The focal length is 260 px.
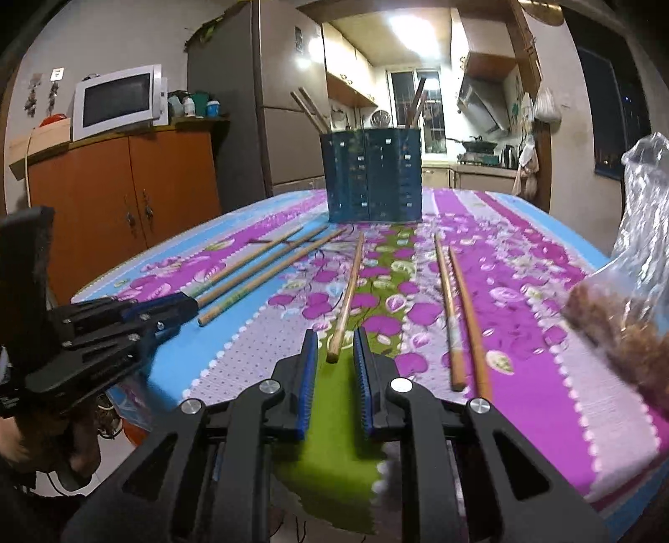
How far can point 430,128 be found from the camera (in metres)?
2.999

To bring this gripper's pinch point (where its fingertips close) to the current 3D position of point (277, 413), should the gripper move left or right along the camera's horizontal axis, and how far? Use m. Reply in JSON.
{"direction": "left", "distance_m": 0.019}

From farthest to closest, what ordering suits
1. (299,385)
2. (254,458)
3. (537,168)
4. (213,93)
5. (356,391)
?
(537,168)
(213,93)
(356,391)
(299,385)
(254,458)

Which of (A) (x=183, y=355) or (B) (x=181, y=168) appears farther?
(B) (x=181, y=168)

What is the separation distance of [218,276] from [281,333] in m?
0.120

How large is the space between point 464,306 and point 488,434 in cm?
11.2

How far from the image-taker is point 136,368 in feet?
0.327

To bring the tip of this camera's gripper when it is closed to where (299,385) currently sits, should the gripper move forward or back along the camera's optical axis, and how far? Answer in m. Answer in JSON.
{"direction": "back", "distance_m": 0.049}

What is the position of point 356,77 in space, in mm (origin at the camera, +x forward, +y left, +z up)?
(2136, -216, 2134)

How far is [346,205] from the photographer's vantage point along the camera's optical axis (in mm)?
368

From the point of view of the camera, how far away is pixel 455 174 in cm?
160.8

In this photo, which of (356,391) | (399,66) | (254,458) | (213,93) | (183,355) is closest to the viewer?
(254,458)

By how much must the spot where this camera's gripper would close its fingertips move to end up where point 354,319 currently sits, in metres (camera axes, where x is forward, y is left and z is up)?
(0.033, -0.011, 0.009)

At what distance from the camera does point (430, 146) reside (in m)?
3.117

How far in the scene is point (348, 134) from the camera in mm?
313

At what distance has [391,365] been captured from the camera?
9.4 cm

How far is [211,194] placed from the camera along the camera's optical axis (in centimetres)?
99.1

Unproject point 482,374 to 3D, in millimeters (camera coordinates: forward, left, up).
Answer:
(100, -69, -46)

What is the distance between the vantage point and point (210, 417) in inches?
2.61

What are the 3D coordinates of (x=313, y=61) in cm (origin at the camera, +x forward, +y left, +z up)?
(103.1, 12.3, 117.4)

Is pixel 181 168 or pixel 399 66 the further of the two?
pixel 399 66

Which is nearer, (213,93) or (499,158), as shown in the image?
(213,93)

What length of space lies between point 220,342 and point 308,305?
67 mm

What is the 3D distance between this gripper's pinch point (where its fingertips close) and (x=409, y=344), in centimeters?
4.0

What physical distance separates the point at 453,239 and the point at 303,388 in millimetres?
262

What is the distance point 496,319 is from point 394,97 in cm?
384.7
